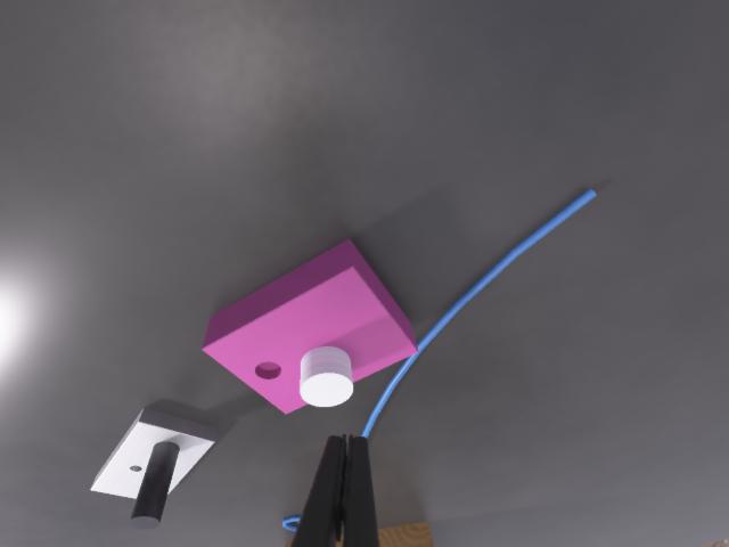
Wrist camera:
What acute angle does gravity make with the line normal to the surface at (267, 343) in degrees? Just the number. 0
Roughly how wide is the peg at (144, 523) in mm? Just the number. 16
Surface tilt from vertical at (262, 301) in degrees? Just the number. 0
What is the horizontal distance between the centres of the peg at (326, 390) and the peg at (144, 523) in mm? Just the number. 132
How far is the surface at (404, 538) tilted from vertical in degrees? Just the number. 0
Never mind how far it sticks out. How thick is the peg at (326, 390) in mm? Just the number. 25
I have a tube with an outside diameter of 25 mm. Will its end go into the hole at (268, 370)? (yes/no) No
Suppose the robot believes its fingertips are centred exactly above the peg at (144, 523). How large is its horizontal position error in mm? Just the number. 156
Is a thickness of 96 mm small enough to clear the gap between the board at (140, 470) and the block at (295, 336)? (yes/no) No
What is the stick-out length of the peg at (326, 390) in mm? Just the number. 17
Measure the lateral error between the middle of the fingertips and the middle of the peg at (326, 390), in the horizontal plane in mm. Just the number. 29
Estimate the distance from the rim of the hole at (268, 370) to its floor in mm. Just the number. 6
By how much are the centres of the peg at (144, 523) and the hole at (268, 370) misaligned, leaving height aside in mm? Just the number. 109
